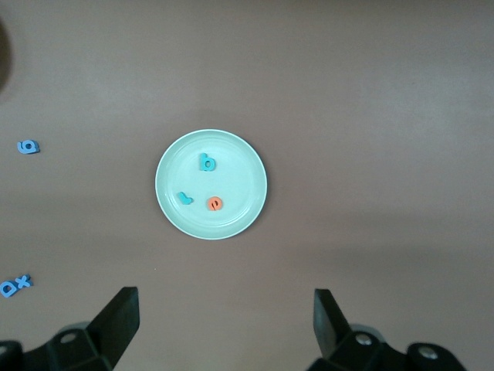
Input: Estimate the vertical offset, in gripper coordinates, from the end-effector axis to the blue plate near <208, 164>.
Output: up: 56 mm
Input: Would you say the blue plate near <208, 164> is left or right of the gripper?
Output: left
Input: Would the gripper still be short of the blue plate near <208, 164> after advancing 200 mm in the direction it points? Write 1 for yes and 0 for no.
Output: 1
